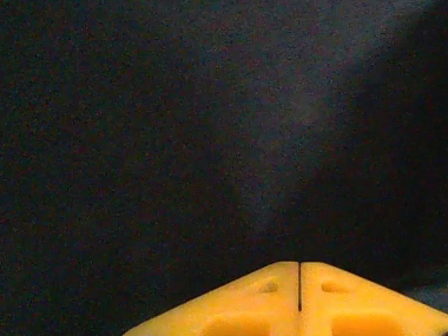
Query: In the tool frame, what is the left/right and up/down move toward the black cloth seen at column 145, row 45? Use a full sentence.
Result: Lining up the fingers on the black cloth seen at column 145, row 45 means moving them 3 cm to the left and 4 cm up.
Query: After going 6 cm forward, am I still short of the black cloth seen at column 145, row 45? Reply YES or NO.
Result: NO
